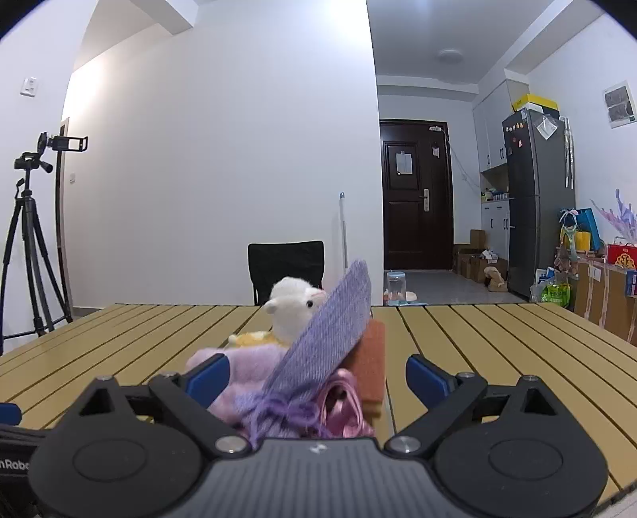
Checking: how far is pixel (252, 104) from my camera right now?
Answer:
163cm
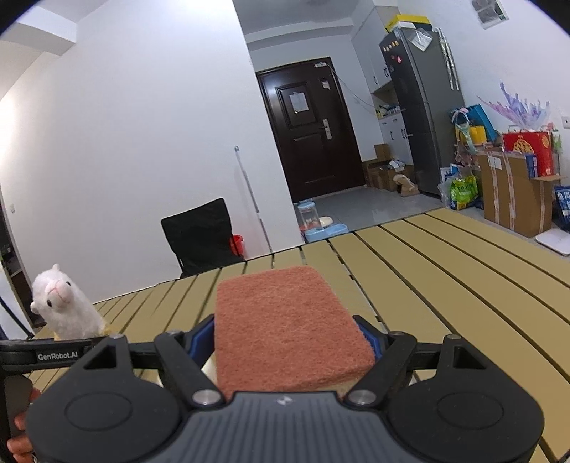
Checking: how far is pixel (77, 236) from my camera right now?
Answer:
166cm
